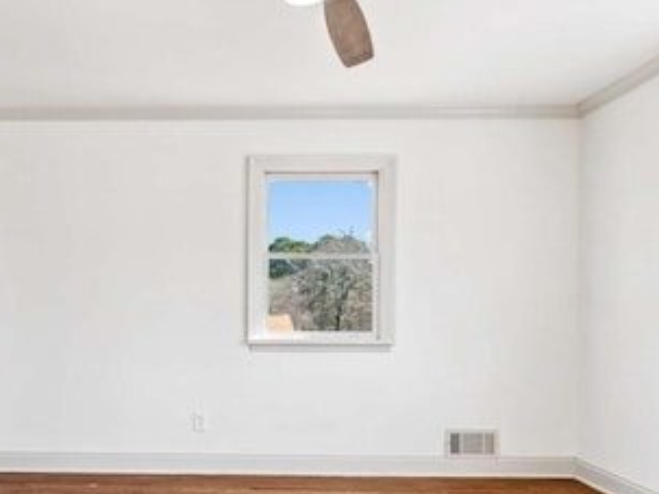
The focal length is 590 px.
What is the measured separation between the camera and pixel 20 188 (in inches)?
153

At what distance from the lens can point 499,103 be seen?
434cm

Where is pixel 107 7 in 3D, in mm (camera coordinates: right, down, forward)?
(-1024, -1082, 2716)

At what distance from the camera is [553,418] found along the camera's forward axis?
4.29 metres

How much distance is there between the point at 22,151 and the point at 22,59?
3.05 feet

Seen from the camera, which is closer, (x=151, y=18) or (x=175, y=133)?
(x=151, y=18)

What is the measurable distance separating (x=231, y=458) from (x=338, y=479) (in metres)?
0.74

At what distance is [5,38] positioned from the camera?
2923 millimetres

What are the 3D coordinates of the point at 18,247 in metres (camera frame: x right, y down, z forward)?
(-2.16, -0.01, 3.83)

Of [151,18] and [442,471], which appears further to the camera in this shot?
[442,471]

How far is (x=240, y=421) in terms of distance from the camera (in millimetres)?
3955

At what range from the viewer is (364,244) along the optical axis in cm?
434

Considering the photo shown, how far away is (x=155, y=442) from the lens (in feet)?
12.6

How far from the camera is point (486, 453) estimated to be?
4.16 metres

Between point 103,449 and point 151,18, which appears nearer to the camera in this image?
point 151,18

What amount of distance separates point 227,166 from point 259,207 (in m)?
0.36

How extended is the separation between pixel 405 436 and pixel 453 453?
34cm

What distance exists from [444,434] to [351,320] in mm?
1001

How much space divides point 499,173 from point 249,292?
1.88 m

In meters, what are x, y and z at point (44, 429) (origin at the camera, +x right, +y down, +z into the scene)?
(-1.98, 1.26, 3.72)

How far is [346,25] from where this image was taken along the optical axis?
7.93 ft
